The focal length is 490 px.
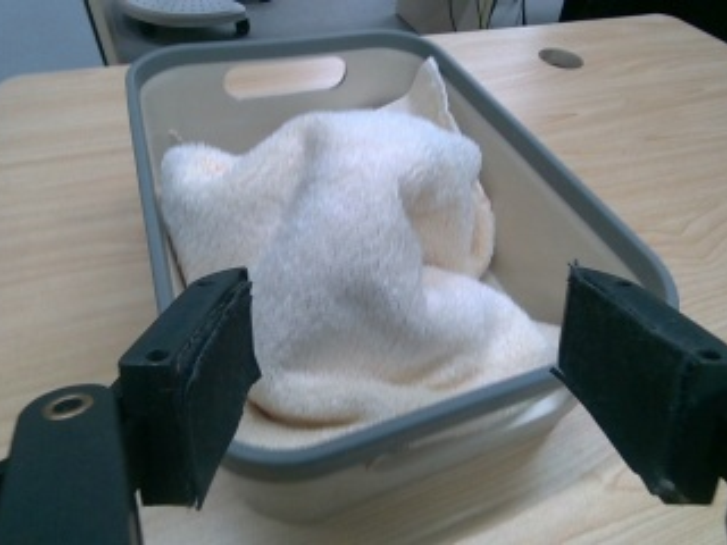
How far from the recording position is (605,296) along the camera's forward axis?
87 millimetres

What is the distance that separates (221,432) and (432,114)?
28.2cm

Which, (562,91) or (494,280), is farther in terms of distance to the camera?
(562,91)

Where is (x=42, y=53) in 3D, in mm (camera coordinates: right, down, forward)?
(-810, -552, 1210)

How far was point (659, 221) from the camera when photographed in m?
0.362

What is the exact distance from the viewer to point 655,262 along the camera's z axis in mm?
203

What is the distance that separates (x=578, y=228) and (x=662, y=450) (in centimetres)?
18.1

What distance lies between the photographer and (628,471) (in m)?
0.233

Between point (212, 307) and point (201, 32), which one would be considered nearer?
point (212, 307)

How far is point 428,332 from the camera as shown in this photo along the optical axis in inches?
6.56

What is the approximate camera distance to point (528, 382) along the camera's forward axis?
159mm

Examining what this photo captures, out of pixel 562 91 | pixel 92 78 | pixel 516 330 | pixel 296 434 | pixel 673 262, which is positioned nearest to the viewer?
pixel 296 434

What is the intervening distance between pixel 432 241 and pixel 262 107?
0.600 ft

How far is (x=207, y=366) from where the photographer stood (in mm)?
75

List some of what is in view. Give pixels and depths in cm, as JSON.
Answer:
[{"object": "towel", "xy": [364, 239], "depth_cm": 15.8}]

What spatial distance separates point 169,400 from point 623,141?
465 mm

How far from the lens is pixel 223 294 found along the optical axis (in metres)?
0.088

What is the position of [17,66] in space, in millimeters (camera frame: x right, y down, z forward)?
(-871, -517, 1207)
